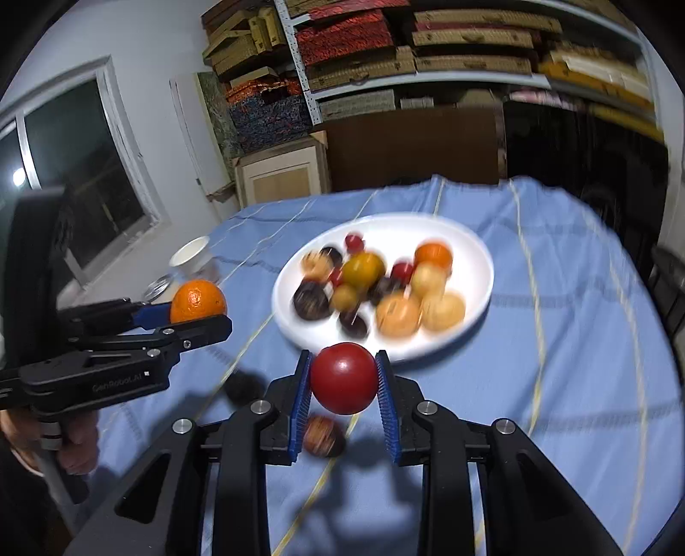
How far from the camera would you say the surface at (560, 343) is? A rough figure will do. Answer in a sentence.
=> Its depth is about 0.18 m.
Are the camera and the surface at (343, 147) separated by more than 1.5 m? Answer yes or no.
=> No
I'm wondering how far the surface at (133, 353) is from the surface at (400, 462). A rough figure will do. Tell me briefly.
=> Roughly 0.12 m in a straight line.
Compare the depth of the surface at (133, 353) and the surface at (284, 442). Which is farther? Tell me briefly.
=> Farther: the surface at (133, 353)
